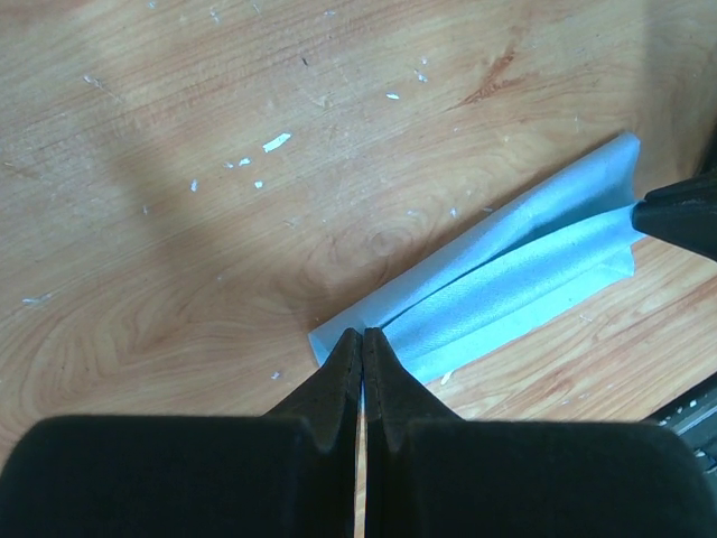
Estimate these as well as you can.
**Is point column 292, row 387 more than 8 cm from where the picture was taken? True or false?**
True

**Report the depth value at point column 287, row 388. Use centimetres.**
The z-distance from the camera to point column 287, row 388 is 17.2 cm.

**So which is further, point column 62, row 83 or point column 660, row 201?**
Between point column 62, row 83 and point column 660, row 201, the more distant from the lens is point column 660, row 201.

**Tell me the distance from the camera to point column 506, row 348. Use centimetres.**
The camera's distance to point column 506, row 348 comes out to 20.3 cm.

**Does point column 7, row 300 or point column 477, row 234 sit farther from the camera?**
Of point column 7, row 300 and point column 477, row 234, the one sitting further away is point column 477, row 234.

**Find the real distance, not the image one, between point column 287, row 388 and point column 7, row 300. Use centimetres.**
As the crow flies, point column 287, row 388 to point column 7, row 300 is 8.8 cm.

